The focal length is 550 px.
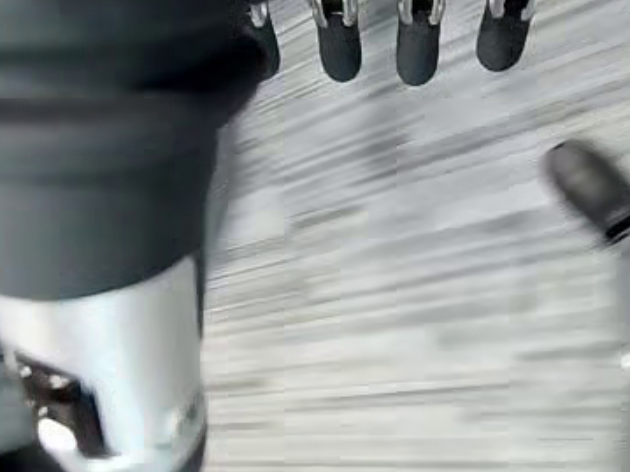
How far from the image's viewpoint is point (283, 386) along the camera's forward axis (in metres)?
0.86

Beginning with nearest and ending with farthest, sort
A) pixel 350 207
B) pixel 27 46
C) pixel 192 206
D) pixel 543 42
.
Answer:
pixel 27 46 < pixel 192 206 < pixel 543 42 < pixel 350 207

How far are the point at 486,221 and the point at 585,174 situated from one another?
0.12 meters

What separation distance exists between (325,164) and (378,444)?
0.40 metres

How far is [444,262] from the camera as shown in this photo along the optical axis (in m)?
0.66

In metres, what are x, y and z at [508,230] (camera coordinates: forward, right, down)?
(0.604, 0.216, -0.006)

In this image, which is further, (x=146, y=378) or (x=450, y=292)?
(x=450, y=292)

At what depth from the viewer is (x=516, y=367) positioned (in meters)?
0.64

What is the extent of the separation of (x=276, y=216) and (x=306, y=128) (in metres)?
0.14

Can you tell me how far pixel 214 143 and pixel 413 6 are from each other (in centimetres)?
12.5

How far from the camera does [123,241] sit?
0.238 feet

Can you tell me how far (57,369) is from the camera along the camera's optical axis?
8.5 centimetres

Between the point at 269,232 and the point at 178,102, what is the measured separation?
29.17 inches

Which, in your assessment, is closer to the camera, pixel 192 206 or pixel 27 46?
pixel 27 46

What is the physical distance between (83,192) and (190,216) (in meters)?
0.02

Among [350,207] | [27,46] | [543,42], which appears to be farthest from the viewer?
[350,207]

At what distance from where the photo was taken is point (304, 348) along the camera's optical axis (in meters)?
0.82

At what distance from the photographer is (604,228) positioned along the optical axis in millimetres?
503

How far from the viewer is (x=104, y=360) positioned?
0.287ft

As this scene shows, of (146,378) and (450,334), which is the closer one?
(146,378)

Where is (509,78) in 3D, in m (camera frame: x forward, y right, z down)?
(0.564, 0.206, -0.168)

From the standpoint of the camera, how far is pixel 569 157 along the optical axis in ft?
1.76

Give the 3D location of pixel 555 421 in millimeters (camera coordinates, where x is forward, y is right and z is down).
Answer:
(630, 277, 214)
